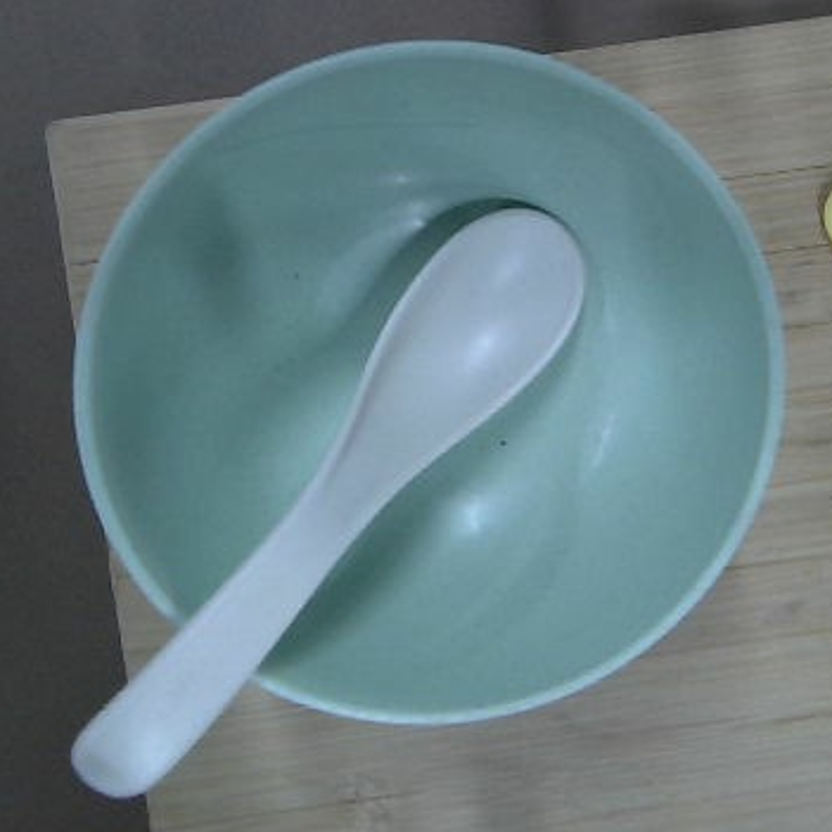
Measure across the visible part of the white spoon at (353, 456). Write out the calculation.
Physical size ≈ 14.7 cm
Edges: (72, 760), (563, 230)
Apparent size = sqrt((563 - 72)^2 + (760 - 230)^2) = 722 px
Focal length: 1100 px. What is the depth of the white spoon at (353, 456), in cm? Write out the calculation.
Depth = focal length * physical size / apparent size = 1100 * 14.7 / 722 = 22.4 cm
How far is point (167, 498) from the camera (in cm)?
22.2
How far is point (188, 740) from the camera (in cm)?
20.6
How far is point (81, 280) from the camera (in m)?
0.31
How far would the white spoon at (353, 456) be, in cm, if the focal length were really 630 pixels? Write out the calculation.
Depth = focal length * physical size / apparent size = 630 * 14.7 / 722 = 12.8 cm
